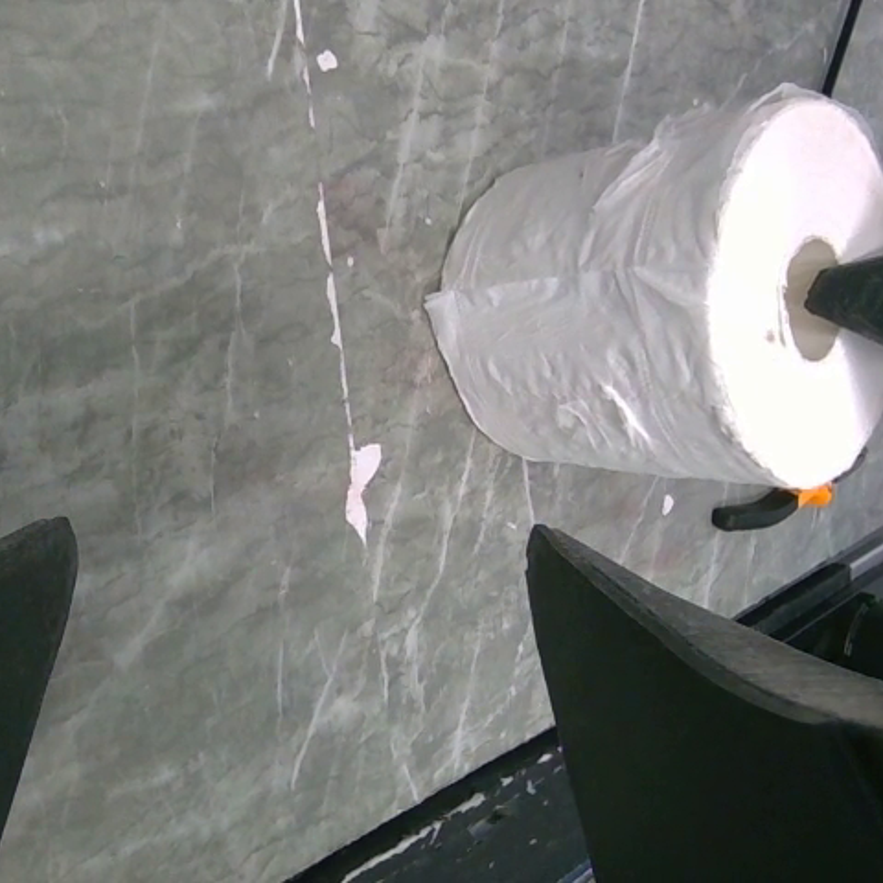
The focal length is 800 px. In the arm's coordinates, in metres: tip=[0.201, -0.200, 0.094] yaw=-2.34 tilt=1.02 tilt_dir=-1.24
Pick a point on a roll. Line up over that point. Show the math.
Roll: at (642, 357)
Spot straight below the gripper: (124, 501)
Error right in the picture ≈ 0.110 m
Error up in the picture ≈ 0.040 m
Picture right, in the arm's axes = (cos(yaw), sin(yaw)) = (cos(-2.34), sin(-2.34)) = (-0.696, -0.718)
Picture up, in the arm's axes = (-sin(yaw), cos(yaw)) = (0.718, -0.696)
Move = error right * picture right + error up * picture up = 0.110 * (-0.696, -0.718) + 0.040 * (0.718, -0.696) = (-0.048, -0.107) m
Goal = tip + move = (0.201, -0.200) + (-0.048, -0.107) = (0.153, -0.307) m
Length of the move = sqrt((-0.048)^2 + (-0.107)^2) = 0.117 m
Lined up to begin with (within 0.02 m)? 0.117 >= 0.02, so no
